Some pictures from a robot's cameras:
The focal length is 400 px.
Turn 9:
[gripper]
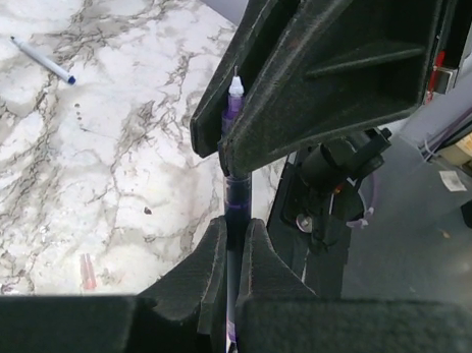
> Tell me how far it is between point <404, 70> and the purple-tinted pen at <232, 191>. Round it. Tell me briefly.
Looks like 3in.
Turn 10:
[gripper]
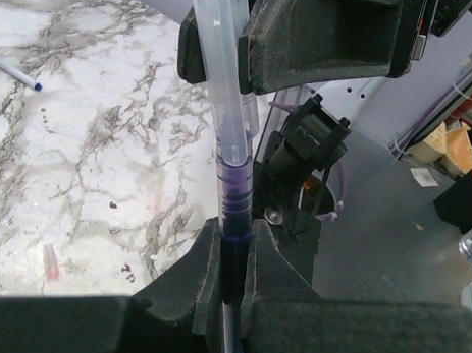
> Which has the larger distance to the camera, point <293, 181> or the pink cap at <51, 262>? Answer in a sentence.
Point <293, 181> is more distant.
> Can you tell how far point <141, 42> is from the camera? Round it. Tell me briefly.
Roughly 27in.
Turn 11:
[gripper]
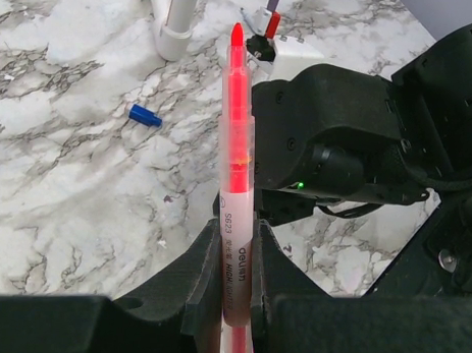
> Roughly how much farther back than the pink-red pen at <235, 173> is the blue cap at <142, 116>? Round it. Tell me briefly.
Something like 12in.
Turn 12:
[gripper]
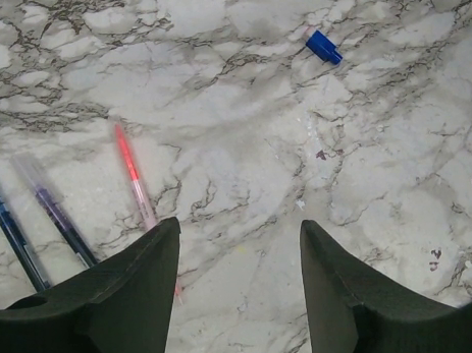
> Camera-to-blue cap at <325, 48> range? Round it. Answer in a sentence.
I'd say 13in.
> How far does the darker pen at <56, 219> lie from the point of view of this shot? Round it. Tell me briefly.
12in, roughly.
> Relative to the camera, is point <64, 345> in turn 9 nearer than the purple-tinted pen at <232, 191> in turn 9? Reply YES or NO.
YES.
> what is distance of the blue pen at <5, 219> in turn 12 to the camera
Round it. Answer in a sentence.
The blue pen at <5, 219> in turn 12 sits about 11in away.
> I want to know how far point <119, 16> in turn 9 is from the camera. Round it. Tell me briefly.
Around 24in.
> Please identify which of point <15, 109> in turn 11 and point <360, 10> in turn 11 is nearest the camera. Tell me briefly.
Point <15, 109> in turn 11, it seems.
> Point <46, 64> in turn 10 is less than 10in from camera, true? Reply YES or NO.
NO.
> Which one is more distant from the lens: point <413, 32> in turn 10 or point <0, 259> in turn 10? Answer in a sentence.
Point <0, 259> in turn 10 is more distant.
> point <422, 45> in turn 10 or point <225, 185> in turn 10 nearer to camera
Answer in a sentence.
Point <225, 185> in turn 10 is closer.
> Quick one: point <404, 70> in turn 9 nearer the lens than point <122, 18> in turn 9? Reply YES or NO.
YES.
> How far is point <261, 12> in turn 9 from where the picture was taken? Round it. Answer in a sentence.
It's 5in away.
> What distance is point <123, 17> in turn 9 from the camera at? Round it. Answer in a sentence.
The depth is 24in.
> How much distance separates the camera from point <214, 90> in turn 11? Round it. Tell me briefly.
Somewhere near 19in.
